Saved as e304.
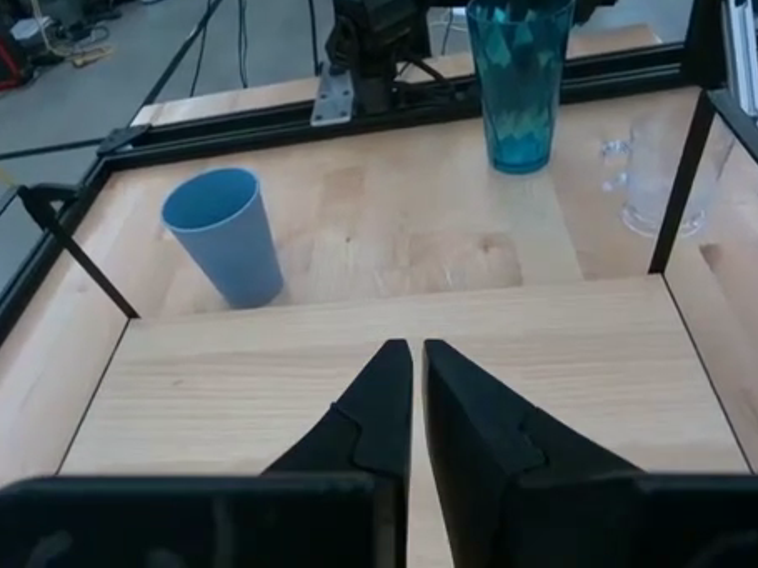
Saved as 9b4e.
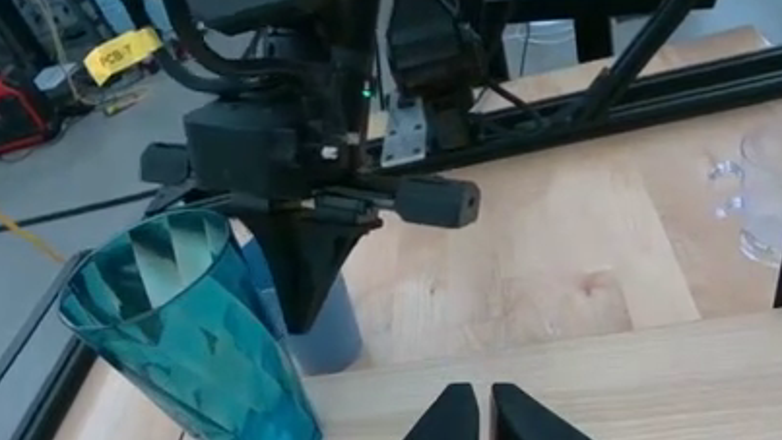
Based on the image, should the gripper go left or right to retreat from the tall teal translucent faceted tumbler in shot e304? left
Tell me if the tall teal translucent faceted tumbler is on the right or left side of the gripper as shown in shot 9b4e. left
